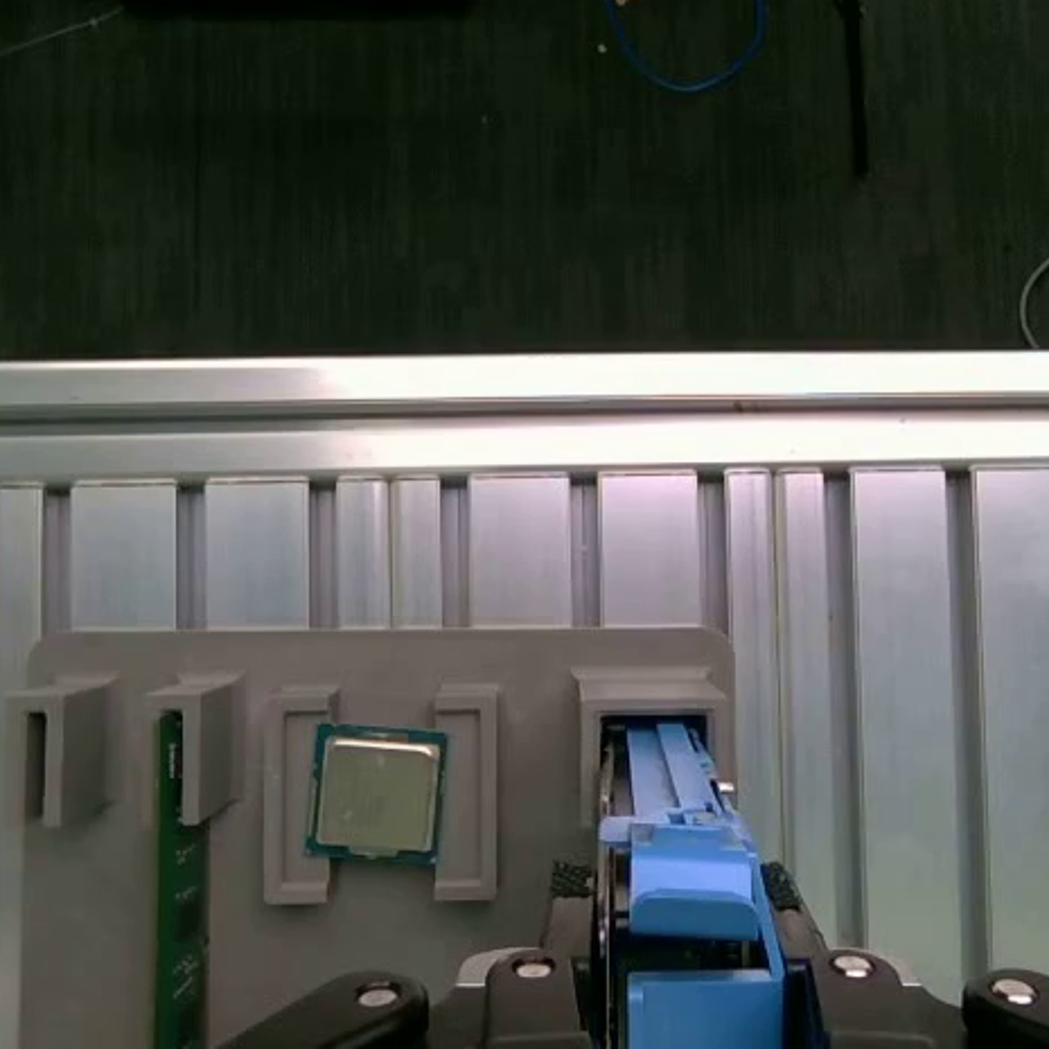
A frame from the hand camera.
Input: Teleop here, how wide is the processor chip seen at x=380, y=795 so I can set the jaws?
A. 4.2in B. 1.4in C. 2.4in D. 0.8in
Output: B. 1.4in
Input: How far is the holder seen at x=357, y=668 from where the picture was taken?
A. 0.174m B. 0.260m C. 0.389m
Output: B. 0.260m
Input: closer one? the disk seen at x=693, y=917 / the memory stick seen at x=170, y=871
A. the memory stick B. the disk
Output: B. the disk
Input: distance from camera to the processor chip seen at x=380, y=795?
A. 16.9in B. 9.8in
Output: B. 9.8in
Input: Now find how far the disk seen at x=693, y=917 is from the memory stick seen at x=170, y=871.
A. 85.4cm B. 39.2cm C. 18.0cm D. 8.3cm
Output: C. 18.0cm
